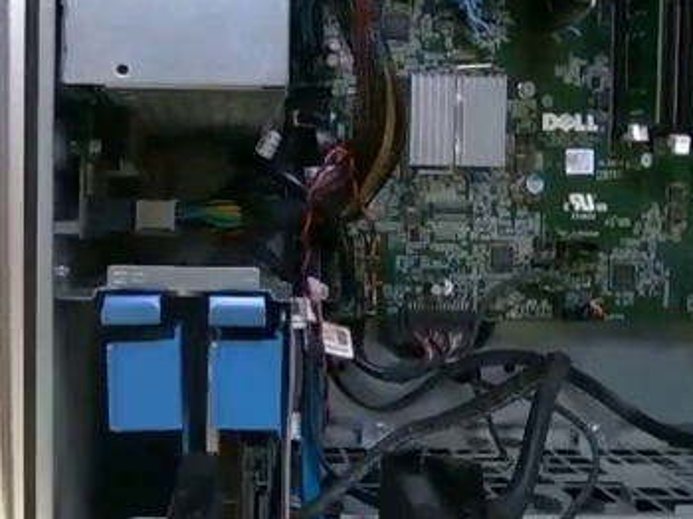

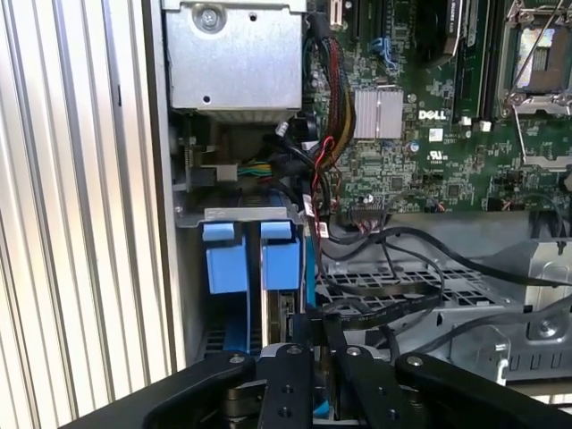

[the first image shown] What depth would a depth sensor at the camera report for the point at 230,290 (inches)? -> 9 inches
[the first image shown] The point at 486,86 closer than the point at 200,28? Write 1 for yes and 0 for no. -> 0
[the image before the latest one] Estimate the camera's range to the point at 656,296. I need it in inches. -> 16 inches
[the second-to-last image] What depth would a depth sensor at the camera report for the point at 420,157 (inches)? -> 14 inches
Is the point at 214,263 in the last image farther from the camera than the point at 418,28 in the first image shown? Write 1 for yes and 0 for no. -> 0
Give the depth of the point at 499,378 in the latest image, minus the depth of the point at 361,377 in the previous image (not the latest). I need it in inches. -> -6 inches
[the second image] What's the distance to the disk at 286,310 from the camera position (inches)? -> 8 inches
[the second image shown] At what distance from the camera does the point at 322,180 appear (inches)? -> 11 inches
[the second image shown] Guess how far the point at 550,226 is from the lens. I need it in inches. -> 15 inches
